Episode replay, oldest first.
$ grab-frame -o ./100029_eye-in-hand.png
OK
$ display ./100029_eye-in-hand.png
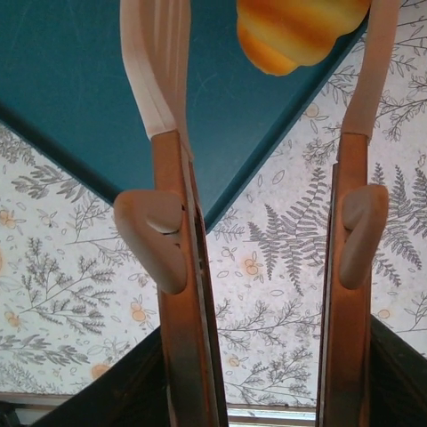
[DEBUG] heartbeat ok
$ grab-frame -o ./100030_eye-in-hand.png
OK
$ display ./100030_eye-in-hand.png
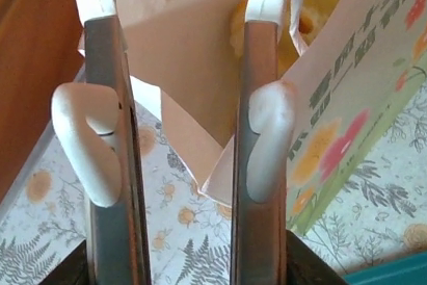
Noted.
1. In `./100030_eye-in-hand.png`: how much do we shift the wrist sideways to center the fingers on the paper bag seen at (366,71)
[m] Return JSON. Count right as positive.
{"right_m": 0.114}
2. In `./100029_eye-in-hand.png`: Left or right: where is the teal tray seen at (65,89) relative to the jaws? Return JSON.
{"result": "left"}
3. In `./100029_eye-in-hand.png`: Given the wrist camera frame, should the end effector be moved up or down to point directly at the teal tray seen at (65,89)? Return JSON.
{"result": "up"}
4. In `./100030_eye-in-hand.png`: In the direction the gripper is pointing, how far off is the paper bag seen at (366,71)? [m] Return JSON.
{"result_m": 0.167}
